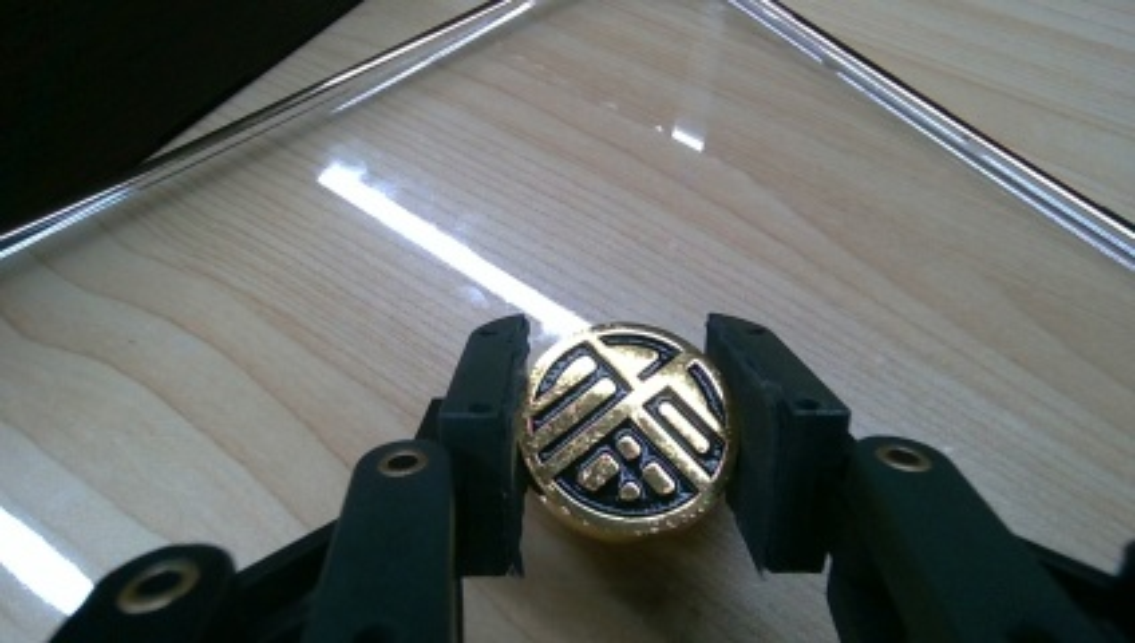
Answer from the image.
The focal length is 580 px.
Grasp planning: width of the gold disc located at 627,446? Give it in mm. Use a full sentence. The width across the gold disc located at 627,446 works out to 28 mm.
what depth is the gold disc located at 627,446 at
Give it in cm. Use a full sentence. In camera coordinates, the gold disc located at 627,446 has a depth of 7.7 cm.
